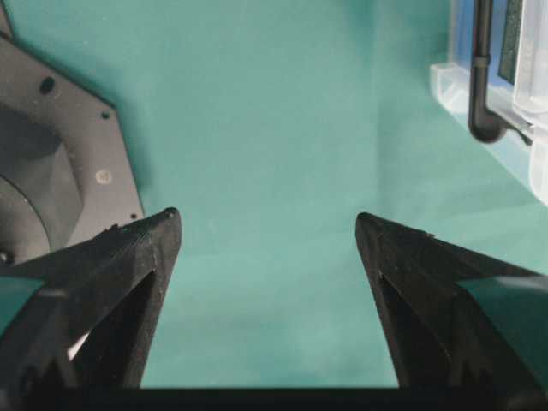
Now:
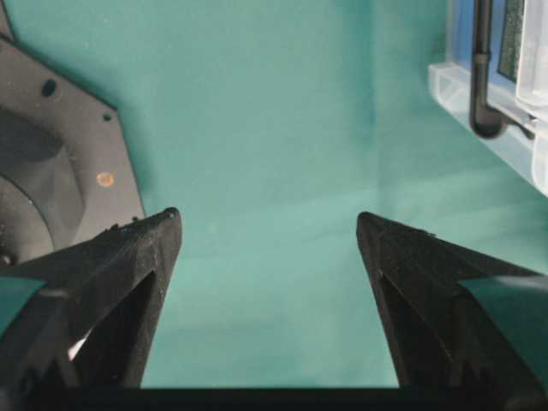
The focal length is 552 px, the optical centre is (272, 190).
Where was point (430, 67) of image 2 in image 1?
[431, 66]
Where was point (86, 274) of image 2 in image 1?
on the gripper
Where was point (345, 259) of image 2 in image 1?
[345, 259]
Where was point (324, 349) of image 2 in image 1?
[323, 348]
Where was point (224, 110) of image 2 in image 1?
[223, 108]
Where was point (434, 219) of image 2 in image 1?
[435, 220]
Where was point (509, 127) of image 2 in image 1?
[508, 131]
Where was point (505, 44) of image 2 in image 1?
[506, 46]
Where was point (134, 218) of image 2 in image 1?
[133, 216]
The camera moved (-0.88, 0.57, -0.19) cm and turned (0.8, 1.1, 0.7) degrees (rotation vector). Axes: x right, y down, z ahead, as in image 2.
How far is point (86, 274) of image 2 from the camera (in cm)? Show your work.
Same point in image 1: it moves with the camera, so can't triangulate
Depth by eye ≈ 10.7 cm
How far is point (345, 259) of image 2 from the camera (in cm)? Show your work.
Same point in image 1: (345, 259)
Lens distortion: small
With the camera's turn undone = (345, 259) rotated by (-0.8, -1.1, -0.7) degrees = (335, 266)
Disparity in x = 335 − 345 = -10 px
Pixels from centre = 335 − 272 = 63 px
Depth = (focal length × move right − pixels from centre × move ahead) ÷ disparity = (552 × (-0.88) − 63 × (-0.19)) ÷ (-10) = (-485.76 − (-11.97)) ÷ (-10) = -473.79 ÷ (-10) = 47.4 cm
